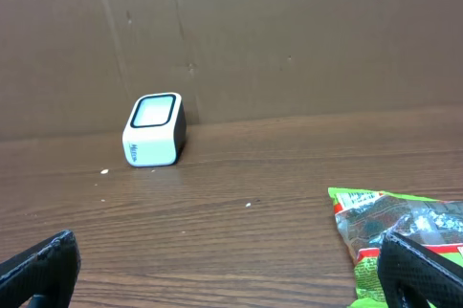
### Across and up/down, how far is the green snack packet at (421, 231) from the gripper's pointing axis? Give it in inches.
You'd move 6.4in right and 4.3in down.

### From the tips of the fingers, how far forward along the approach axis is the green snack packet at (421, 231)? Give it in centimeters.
13.0cm forward.

